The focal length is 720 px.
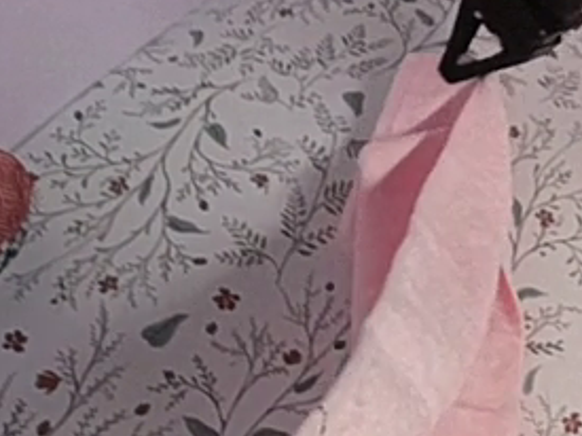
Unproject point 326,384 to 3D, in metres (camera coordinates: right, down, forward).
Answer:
(0.023, 0.101, 0.433)

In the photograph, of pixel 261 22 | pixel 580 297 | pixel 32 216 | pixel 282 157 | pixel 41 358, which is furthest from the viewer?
pixel 261 22

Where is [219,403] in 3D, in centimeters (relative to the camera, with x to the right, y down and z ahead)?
(-4.2, 11.1, 42.2)

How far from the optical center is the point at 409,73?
1.759 ft

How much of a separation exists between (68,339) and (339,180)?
8.95 inches

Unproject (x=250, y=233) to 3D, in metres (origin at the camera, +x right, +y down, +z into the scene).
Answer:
(-0.028, 0.011, 0.505)

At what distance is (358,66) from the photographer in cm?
62.5

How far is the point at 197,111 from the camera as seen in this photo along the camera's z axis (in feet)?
1.923

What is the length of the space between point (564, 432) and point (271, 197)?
0.261 meters

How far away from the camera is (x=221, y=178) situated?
538 millimetres

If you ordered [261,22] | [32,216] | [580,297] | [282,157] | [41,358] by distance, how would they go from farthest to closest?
[261,22], [282,157], [32,216], [580,297], [41,358]

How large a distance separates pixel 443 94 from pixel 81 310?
29.7 centimetres

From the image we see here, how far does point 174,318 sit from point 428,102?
23.2 centimetres

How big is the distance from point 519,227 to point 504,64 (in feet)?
0.393

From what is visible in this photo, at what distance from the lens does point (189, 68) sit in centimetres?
62.4

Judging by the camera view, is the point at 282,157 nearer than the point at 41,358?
No

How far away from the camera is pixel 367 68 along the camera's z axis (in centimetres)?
62.5

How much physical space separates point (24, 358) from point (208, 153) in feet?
0.699

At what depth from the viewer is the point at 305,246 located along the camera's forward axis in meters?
0.499

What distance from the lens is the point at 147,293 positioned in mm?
472

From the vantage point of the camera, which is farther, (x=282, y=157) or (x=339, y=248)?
(x=282, y=157)

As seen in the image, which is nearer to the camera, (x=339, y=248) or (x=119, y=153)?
(x=339, y=248)

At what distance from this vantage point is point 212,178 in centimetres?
53.8
